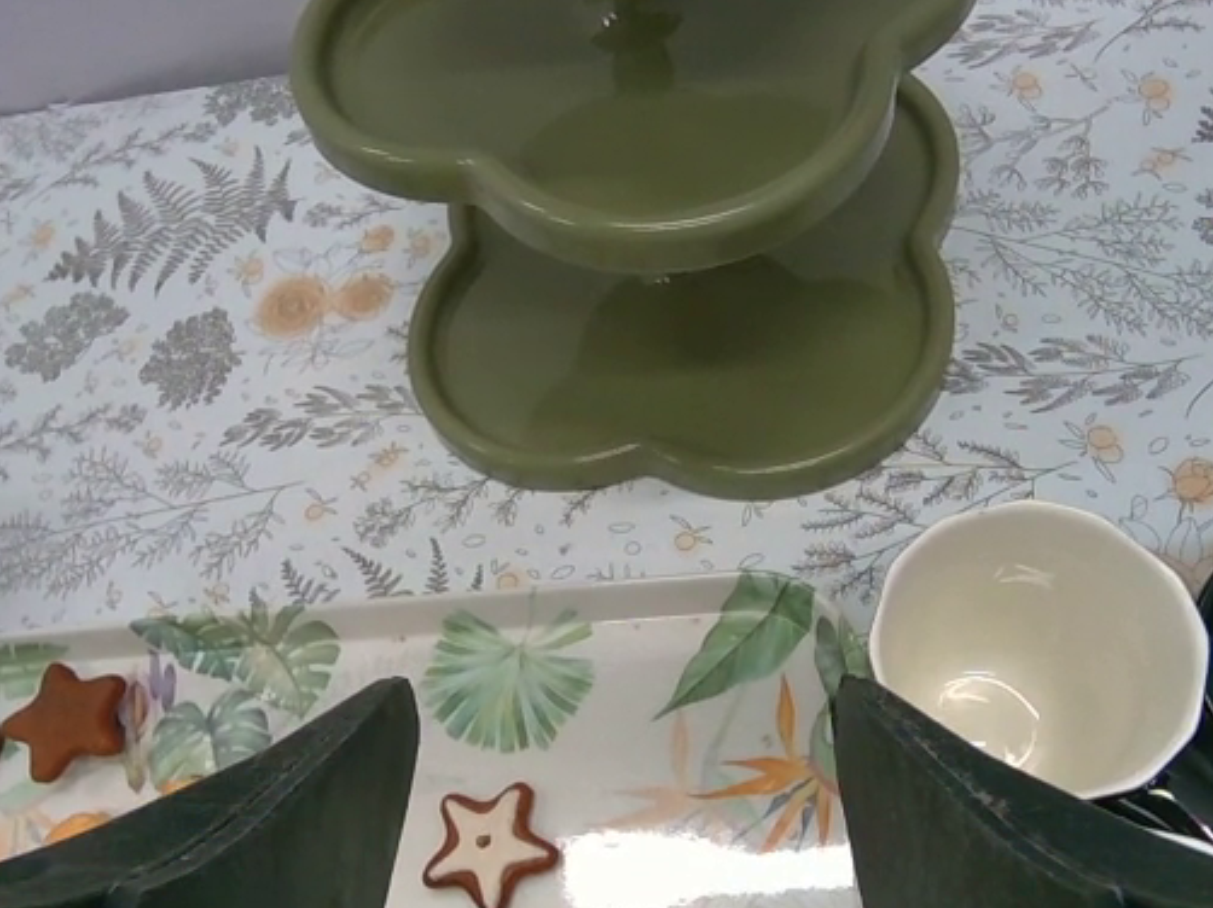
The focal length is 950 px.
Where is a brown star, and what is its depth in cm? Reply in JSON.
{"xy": [68, 723], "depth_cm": 39.8}
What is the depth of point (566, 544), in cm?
41.1
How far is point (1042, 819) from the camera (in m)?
0.088
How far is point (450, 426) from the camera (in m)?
0.431
